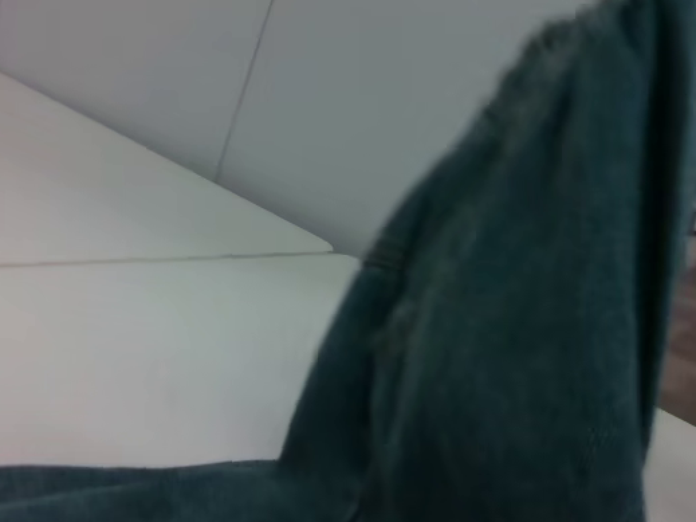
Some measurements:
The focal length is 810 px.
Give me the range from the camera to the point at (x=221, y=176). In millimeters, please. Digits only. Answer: 866
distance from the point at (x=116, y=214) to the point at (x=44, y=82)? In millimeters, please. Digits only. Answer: 447
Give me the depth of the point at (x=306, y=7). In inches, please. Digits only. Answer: 31.5
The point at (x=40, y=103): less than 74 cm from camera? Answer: No.
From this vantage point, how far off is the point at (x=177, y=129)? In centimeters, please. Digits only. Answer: 89.2
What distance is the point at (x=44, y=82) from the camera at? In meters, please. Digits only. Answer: 0.985
